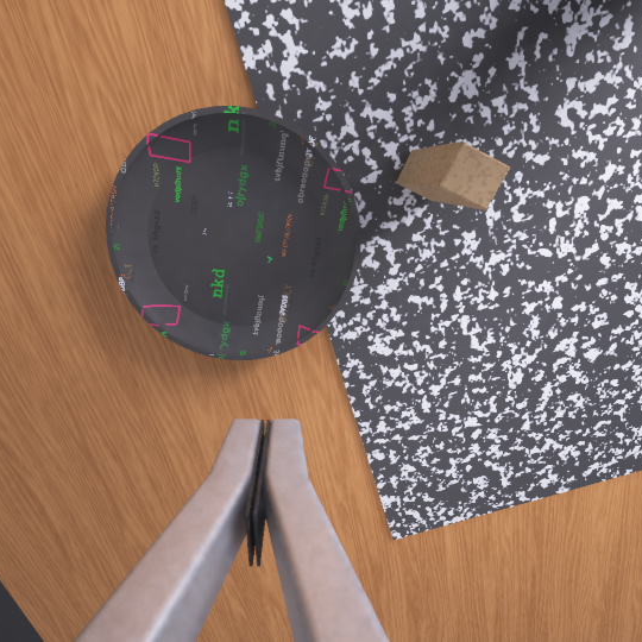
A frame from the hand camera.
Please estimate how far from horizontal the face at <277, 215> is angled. 0°
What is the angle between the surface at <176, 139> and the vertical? 53°
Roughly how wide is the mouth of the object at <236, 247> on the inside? 13.7 centimetres
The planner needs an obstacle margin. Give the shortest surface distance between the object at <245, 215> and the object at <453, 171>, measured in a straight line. 2.8 centimetres
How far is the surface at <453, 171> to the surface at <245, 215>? 11.7 centimetres
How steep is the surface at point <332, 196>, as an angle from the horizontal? 34°
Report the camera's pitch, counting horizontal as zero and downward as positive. 68°
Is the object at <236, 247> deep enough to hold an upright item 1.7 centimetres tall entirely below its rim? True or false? false
